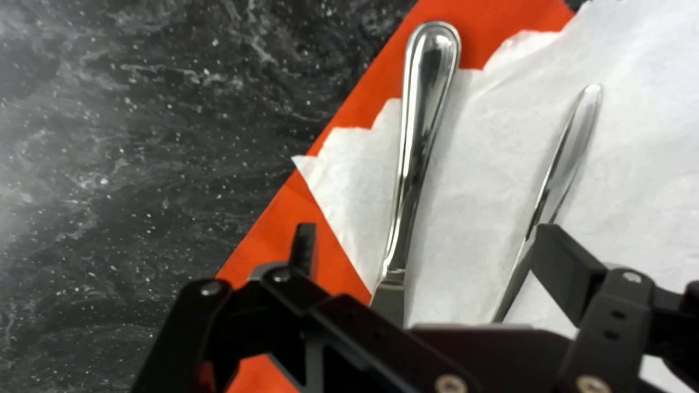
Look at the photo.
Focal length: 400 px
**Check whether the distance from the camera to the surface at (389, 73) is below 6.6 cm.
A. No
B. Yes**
A. No

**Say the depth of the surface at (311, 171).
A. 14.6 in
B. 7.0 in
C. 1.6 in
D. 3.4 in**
B. 7.0 in

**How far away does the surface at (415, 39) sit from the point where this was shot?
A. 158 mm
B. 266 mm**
A. 158 mm

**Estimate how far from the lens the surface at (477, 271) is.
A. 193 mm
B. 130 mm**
A. 193 mm

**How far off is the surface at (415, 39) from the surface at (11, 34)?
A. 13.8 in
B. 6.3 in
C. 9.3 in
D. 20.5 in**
B. 6.3 in

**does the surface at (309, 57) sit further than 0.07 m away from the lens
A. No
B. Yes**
B. Yes

